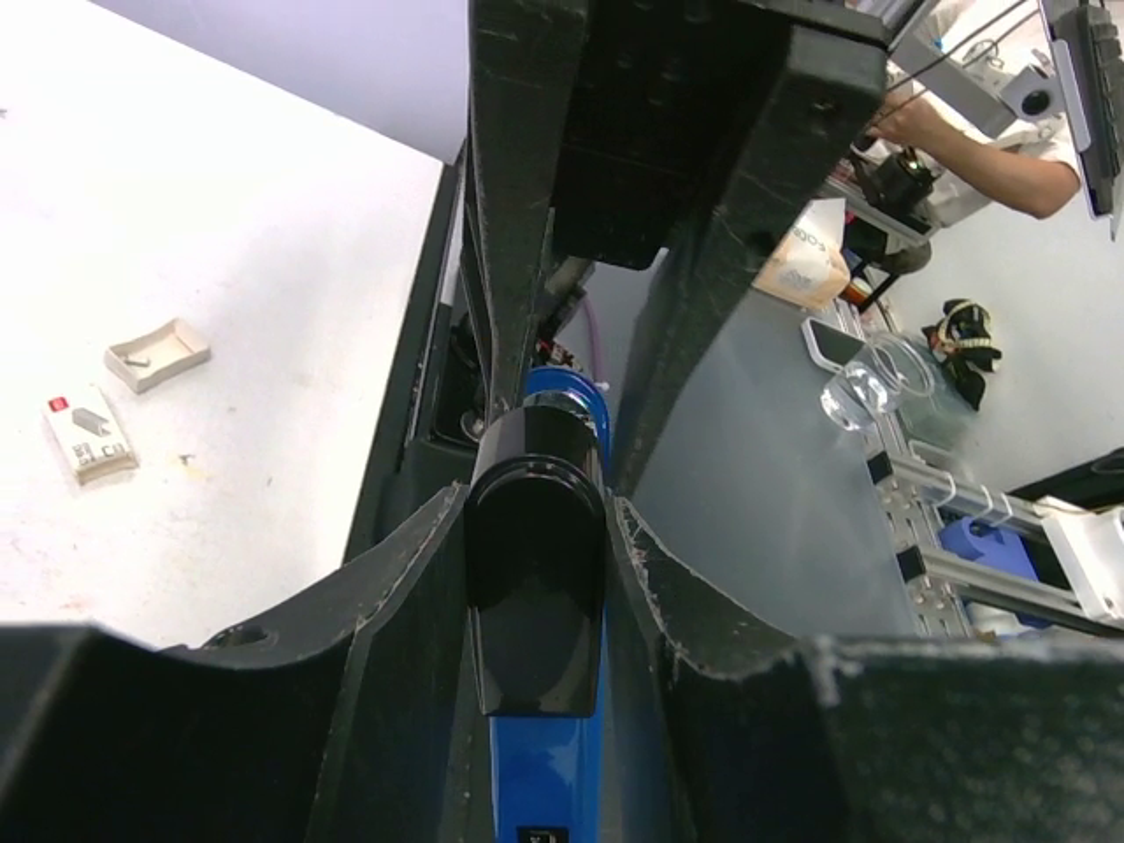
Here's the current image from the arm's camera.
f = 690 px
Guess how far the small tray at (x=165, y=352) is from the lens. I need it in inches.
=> About 17.6 inches.
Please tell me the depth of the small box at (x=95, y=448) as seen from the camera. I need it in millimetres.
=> About 380 millimetres.
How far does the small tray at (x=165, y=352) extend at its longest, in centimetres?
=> About 5.6 centimetres.
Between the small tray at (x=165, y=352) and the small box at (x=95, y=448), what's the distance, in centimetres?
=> About 9.2 centimetres.
